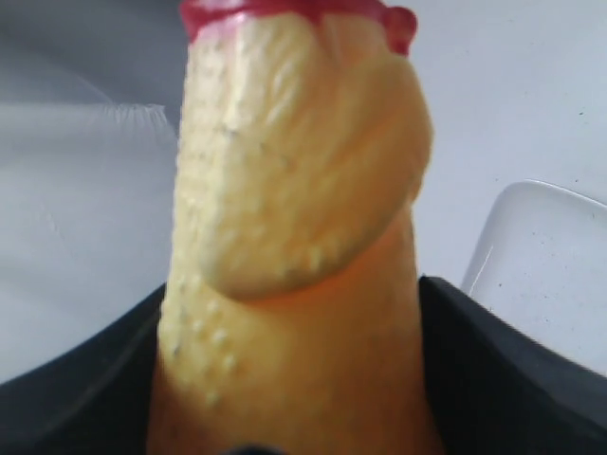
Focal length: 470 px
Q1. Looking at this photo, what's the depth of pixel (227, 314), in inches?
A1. 3.2 inches.

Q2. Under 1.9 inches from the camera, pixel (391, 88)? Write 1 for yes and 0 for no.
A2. 0

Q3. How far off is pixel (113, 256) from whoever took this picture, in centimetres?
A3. 72.5 centimetres.

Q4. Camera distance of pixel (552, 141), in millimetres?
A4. 335 millimetres.

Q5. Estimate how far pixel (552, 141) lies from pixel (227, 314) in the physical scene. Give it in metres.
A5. 0.323 metres.

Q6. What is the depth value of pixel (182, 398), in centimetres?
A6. 8.3 centimetres.

